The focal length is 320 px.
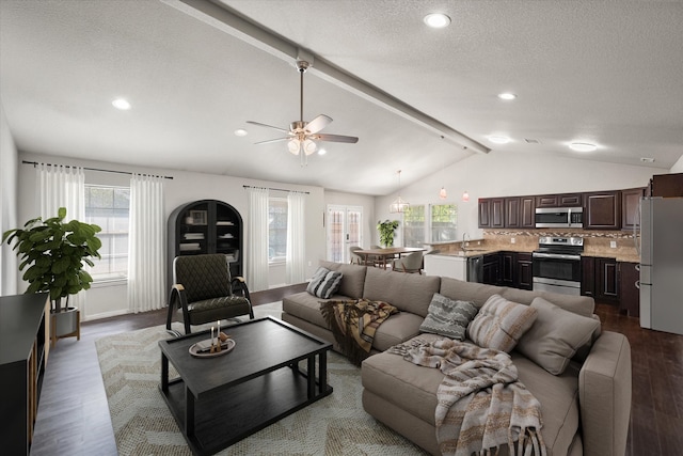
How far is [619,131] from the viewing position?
11.4 ft

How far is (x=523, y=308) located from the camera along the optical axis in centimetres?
225

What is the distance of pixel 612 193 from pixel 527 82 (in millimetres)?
4642

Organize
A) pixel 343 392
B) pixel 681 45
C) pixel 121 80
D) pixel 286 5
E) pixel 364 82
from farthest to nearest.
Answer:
pixel 364 82 > pixel 121 80 > pixel 343 392 > pixel 286 5 > pixel 681 45

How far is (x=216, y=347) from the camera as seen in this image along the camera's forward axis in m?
2.45

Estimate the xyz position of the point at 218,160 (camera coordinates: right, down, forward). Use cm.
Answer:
(-212, -116, 543)

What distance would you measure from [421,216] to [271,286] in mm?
4681

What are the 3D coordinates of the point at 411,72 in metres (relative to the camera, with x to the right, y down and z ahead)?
(0.64, -1.43, 2.90)

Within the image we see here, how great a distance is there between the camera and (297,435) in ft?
6.98

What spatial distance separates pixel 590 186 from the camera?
616 centimetres

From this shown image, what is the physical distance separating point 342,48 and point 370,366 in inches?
100

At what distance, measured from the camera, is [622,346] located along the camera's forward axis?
1.97 m

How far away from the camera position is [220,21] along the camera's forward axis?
2.39 metres

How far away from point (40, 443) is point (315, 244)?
19.9ft

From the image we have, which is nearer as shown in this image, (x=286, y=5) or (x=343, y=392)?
(x=286, y=5)

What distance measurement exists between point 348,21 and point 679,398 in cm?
384

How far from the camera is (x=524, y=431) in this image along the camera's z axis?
1461mm

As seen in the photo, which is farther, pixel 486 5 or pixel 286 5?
pixel 286 5

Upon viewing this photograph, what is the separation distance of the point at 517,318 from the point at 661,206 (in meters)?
3.19

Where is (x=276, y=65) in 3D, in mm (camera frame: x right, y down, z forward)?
(-681, -1711, 3330)

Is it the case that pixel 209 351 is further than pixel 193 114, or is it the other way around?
pixel 193 114

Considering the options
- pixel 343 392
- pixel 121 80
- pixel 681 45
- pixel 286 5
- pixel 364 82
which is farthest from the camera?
pixel 364 82

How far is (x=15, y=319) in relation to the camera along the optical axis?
212cm
